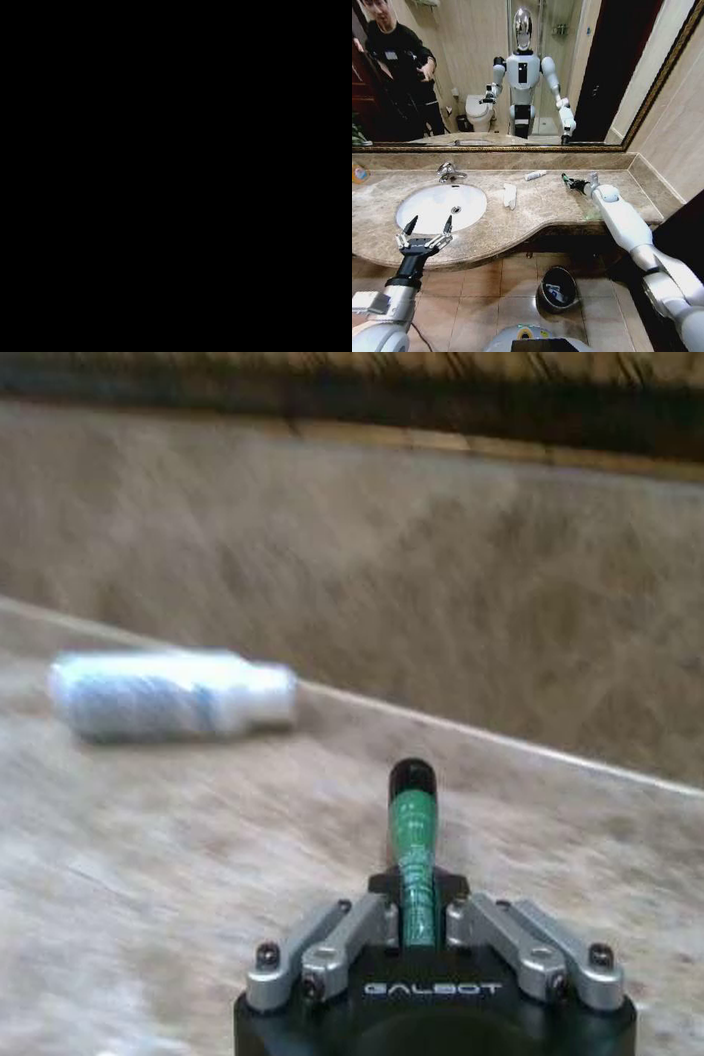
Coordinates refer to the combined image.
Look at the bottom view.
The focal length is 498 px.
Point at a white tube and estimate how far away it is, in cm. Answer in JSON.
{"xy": [172, 694], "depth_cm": 29.2}
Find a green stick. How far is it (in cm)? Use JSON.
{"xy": [412, 850], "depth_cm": 20.8}
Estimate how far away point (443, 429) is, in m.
0.26
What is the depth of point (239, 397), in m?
0.29
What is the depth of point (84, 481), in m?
0.36
